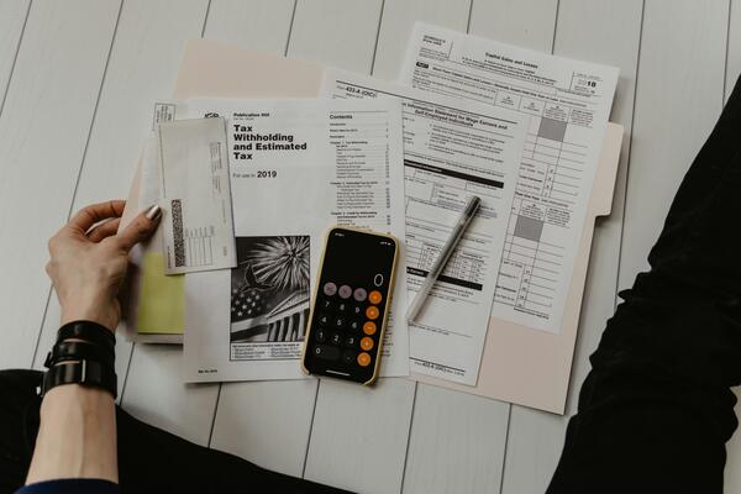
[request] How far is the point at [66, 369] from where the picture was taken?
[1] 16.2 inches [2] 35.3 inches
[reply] [2] 35.3 inches
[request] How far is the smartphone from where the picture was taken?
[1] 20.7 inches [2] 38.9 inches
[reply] [2] 38.9 inches
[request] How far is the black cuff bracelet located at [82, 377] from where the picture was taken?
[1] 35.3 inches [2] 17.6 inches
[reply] [1] 35.3 inches
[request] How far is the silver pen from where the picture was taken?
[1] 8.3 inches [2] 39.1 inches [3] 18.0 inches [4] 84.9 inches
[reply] [2] 39.1 inches
